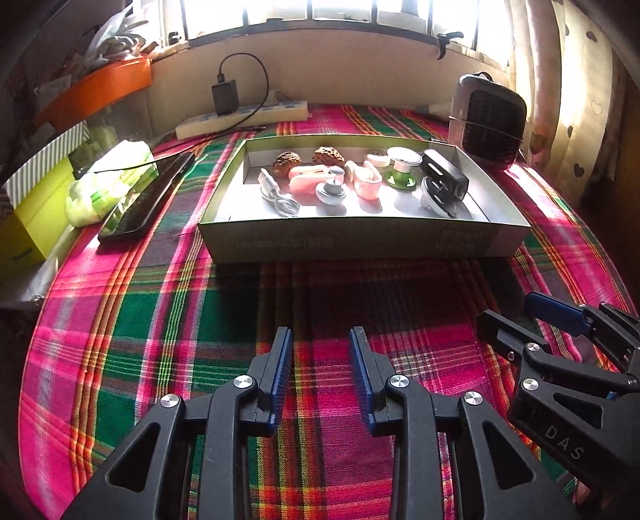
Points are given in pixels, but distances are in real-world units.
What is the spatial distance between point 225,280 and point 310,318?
0.205 ft

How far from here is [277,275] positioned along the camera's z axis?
156 millimetres

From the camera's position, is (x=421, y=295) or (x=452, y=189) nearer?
(x=421, y=295)

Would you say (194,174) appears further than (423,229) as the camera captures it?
Yes

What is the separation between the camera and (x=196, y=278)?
15.6 cm

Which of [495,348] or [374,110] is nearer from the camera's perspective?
[495,348]

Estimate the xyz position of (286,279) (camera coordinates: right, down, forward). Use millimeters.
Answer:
(-21, 5, 154)

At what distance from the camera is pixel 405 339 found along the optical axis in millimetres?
128

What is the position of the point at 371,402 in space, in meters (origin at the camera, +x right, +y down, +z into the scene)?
(0.017, 0.042, 0.071)

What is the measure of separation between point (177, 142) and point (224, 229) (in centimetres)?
38.1

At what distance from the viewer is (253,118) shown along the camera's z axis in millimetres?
361

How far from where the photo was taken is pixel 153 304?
14.1 centimetres

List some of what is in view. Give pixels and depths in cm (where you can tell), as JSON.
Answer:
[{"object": "green stand", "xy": [398, 175], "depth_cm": 21.7}, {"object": "charger", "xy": [225, 97], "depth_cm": 34.2}, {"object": "yellow-green box", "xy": [36, 211]}, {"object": "black phone", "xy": [148, 197], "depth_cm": 21.0}, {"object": "tissue pack", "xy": [108, 179]}, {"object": "shallow green box", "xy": [360, 239], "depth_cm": 14.7}]

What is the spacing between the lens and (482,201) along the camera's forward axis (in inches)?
7.87

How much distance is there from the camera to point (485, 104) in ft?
0.685

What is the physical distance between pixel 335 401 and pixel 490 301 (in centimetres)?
12.3

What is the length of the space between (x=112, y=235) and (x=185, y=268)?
0.112 m

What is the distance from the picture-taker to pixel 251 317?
0.450 feet
